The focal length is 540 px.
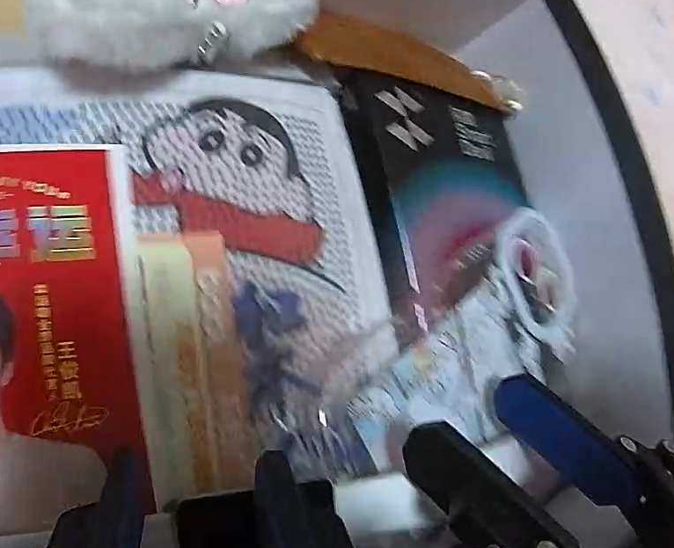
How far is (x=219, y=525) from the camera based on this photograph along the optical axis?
4.77 inches

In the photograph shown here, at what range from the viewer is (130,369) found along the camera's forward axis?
122 millimetres

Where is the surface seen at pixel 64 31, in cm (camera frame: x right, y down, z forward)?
(-7.3, -7.3, 13.1)

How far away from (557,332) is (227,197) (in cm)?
15.3

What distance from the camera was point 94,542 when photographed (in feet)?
0.246

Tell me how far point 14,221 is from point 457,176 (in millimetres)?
161

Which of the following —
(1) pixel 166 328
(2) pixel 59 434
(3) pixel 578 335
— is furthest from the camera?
(3) pixel 578 335

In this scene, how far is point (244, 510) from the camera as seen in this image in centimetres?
12.6

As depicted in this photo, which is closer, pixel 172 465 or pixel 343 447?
pixel 172 465

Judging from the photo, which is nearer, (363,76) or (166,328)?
(166,328)

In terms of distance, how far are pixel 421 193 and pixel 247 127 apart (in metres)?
0.068

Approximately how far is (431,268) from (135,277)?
4.01 inches

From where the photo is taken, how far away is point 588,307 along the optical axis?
235mm

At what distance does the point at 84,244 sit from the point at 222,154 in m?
0.050

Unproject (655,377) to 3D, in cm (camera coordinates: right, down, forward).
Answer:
(14.3, 3.9, 20.4)

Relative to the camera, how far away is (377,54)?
21.1 centimetres

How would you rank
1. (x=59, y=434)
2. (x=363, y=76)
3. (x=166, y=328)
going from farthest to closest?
(x=363, y=76) → (x=166, y=328) → (x=59, y=434)

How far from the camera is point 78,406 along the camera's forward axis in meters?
0.112

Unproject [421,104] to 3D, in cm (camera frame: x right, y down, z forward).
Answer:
(3.7, -6.9, 21.5)

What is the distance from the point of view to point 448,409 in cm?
17.2

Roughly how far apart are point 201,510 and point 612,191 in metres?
0.213

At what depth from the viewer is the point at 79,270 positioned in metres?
0.120

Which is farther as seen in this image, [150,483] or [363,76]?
[363,76]
